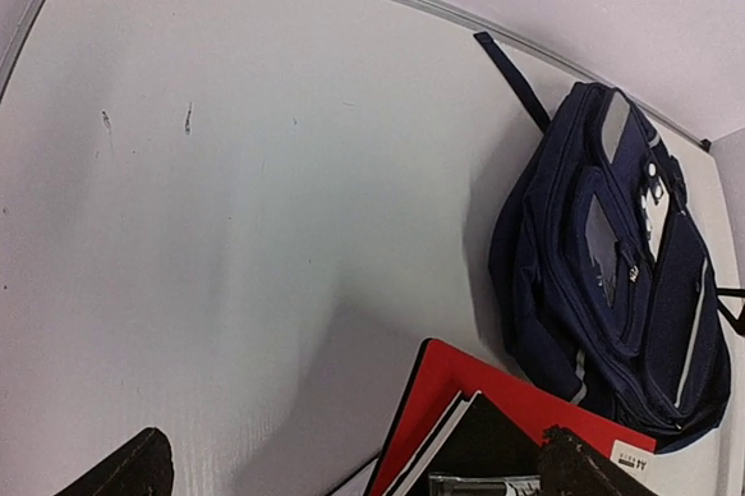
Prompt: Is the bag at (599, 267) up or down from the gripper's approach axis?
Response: Go down.

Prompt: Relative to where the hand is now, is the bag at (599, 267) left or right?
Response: The bag? right.

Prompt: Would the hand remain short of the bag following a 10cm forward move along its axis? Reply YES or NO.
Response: YES

